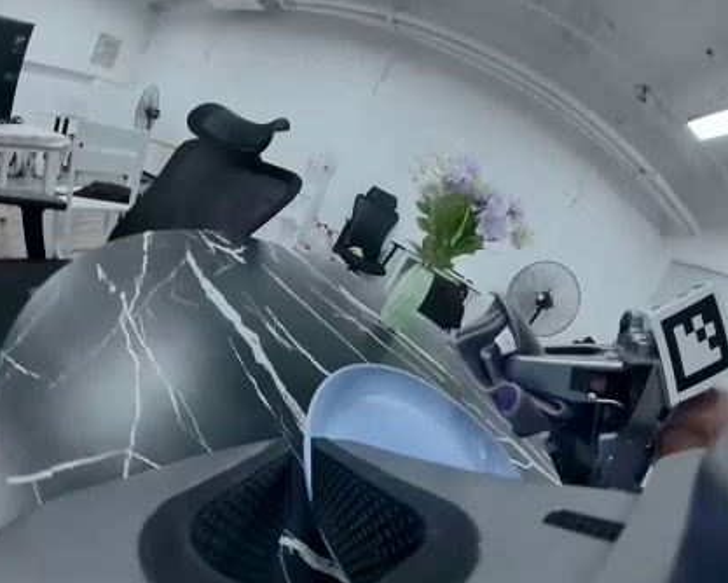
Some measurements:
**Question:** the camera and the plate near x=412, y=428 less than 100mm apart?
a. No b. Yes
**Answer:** a

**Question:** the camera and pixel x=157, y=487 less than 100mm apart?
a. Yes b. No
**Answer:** a

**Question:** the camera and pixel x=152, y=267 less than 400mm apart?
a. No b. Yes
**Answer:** b

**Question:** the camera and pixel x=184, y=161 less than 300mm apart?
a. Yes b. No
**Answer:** b

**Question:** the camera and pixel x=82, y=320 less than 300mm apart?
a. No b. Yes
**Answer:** b

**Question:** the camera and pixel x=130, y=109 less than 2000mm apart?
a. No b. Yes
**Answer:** a

